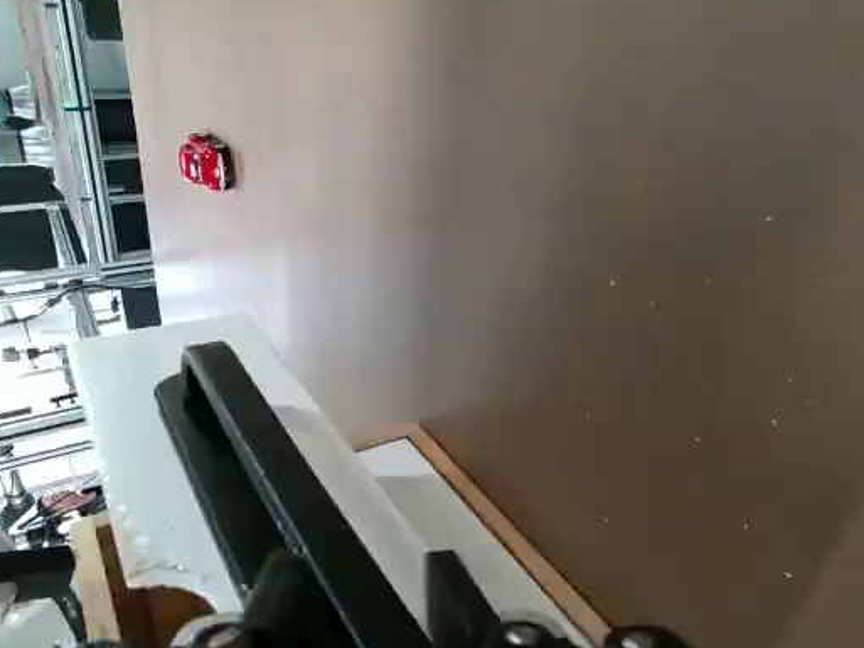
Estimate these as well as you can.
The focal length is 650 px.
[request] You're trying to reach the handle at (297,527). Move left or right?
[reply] Left.
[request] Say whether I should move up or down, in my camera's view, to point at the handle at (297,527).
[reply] Up.
